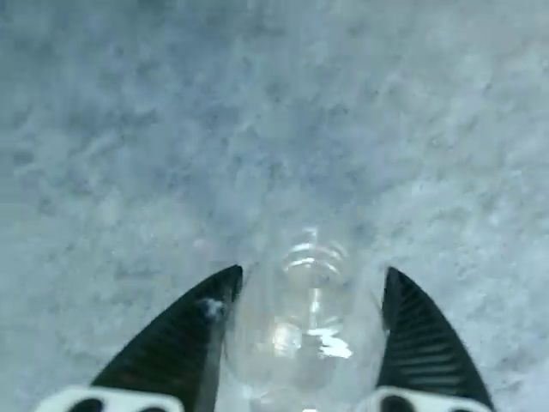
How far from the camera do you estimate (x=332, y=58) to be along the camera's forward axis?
0.358 ft

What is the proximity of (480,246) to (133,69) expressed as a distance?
0.409 ft

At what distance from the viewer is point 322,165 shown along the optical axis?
0.123 metres

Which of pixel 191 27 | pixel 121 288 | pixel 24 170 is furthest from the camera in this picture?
pixel 121 288

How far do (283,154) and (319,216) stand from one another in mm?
25

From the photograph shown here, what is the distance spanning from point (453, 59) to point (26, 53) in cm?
12.3

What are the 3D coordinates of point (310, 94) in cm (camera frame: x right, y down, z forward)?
(0.8, -3.3, 11.3)

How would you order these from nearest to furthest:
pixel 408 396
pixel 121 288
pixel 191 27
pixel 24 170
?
1. pixel 408 396
2. pixel 191 27
3. pixel 24 170
4. pixel 121 288

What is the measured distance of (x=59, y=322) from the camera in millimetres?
160

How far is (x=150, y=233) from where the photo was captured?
138 mm

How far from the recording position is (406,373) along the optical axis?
8.3 cm

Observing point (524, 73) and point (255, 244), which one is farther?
point (255, 244)

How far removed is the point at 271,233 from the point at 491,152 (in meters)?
0.074

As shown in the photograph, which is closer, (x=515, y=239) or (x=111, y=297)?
(x=515, y=239)

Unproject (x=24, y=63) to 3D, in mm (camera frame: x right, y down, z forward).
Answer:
(-77, -42, 114)

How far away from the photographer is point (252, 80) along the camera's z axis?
113mm

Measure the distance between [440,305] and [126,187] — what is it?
120mm

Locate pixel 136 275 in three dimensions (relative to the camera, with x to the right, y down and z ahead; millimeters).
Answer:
(-56, 26, 147)

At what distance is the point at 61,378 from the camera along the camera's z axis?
0.579ft

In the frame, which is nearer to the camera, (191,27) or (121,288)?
(191,27)

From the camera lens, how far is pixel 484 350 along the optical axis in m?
0.153

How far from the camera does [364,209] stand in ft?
0.422

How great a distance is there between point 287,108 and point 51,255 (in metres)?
0.104
